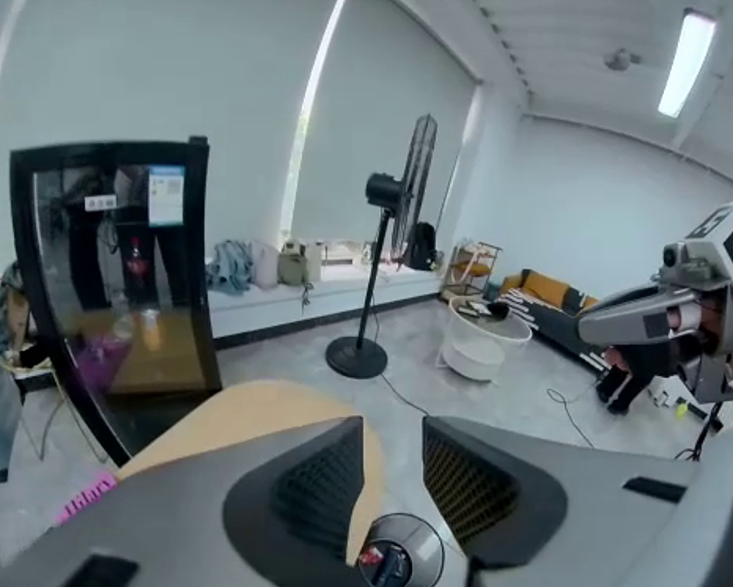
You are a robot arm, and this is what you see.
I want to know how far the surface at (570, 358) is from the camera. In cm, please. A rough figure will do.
Somewhere near 205 cm.
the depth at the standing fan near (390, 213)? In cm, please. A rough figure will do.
Looks like 119 cm.
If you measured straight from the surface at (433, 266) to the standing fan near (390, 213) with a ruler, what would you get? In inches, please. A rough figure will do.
Around 56 in.
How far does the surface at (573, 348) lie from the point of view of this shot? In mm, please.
1923 mm, roughly.
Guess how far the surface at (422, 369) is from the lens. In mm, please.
About 1581 mm from the camera.
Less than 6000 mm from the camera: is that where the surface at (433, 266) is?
yes
